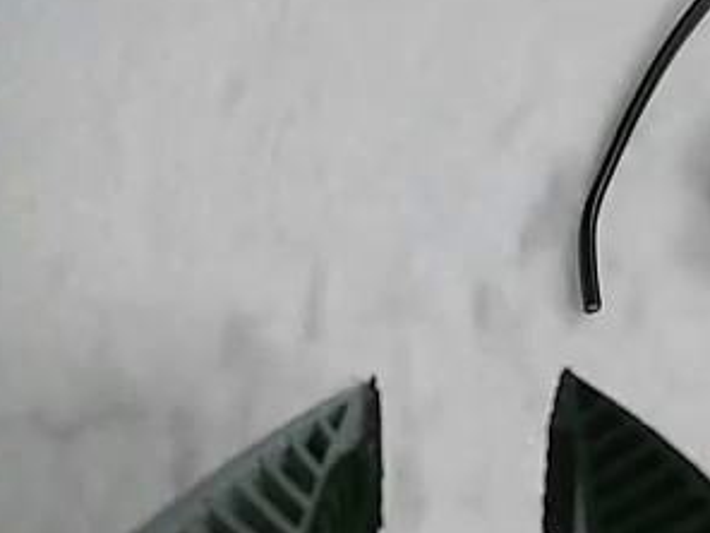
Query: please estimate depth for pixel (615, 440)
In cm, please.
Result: Estimated at 11.8 cm.
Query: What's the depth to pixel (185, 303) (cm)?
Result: The camera is 23.5 cm from pixel (185, 303).
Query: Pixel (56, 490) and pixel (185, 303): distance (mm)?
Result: Roughly 45 mm in a straight line.
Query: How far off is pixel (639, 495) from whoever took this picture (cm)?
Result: Maybe 10.8 cm.
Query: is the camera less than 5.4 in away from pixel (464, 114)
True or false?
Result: false
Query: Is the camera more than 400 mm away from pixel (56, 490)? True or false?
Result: false
